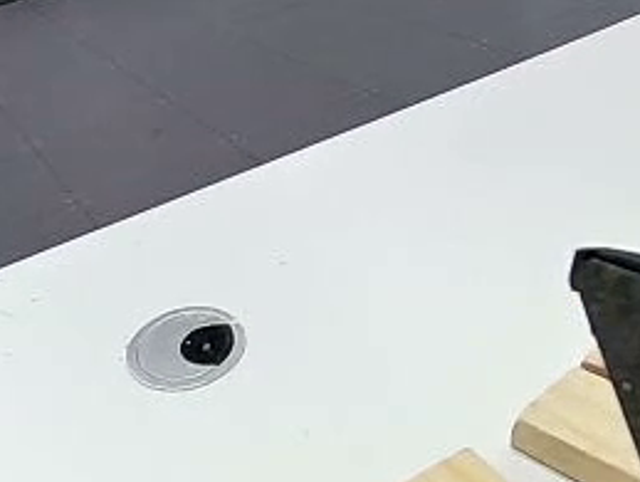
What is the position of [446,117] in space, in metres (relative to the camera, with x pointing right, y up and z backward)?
(0.100, 0.099, -0.609)

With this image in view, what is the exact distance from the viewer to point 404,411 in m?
0.333

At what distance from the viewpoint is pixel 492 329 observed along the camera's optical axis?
375 mm

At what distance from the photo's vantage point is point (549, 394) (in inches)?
12.36

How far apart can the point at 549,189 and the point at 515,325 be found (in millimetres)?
144

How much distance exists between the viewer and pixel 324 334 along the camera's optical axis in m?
0.384

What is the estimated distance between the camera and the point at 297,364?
36.7 cm

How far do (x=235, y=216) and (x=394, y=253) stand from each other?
121 mm

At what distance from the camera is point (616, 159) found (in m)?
0.514

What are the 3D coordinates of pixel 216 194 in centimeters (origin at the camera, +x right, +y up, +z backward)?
(-7.7, 3.5, -54.4)

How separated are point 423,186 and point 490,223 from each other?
0.216ft

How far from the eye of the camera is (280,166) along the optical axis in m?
0.571

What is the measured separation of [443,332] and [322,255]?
4.03 inches

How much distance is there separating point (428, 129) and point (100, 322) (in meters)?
0.301

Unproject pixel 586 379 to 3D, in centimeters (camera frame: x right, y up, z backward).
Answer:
(11.0, -5.8, -31.7)

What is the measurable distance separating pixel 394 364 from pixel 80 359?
16.6cm

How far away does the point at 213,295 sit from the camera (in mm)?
429

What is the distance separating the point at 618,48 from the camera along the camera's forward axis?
69.1 centimetres
